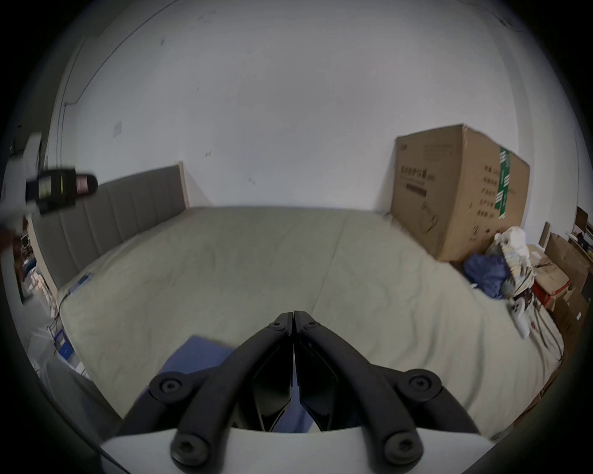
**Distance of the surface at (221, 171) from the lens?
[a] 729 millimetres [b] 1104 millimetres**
[b] 1104 millimetres

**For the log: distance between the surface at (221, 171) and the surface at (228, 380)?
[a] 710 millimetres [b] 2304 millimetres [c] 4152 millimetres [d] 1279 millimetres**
[d] 1279 millimetres

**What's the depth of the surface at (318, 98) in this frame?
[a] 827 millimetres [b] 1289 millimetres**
[a] 827 millimetres

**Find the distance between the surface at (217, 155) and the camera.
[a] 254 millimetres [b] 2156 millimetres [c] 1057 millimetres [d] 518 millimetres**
[c] 1057 millimetres

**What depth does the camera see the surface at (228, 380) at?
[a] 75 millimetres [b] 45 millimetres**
[b] 45 millimetres

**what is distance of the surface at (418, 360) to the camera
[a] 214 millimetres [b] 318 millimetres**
[a] 214 millimetres

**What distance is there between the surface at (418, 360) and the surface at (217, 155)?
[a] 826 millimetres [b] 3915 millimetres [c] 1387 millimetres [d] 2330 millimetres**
[c] 1387 millimetres

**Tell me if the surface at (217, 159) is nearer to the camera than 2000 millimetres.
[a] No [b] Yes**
[b] Yes

